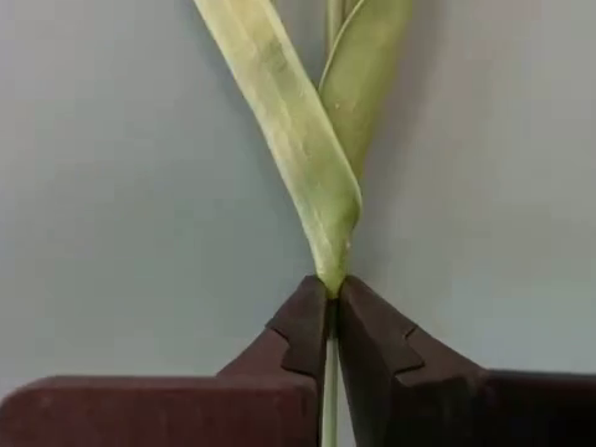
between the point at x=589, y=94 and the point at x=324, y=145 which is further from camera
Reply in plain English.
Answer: The point at x=589, y=94 is more distant.
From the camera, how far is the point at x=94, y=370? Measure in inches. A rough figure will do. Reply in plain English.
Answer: 4 in or so.
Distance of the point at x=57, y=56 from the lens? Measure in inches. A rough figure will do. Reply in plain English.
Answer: Its depth is about 4 in.
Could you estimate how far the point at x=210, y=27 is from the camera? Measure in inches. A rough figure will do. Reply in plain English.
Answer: Somewhere near 4 in.
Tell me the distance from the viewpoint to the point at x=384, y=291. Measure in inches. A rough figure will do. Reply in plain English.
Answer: Its depth is about 5 in.
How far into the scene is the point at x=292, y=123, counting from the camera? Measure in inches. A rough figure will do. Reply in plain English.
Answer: 4 in or so.
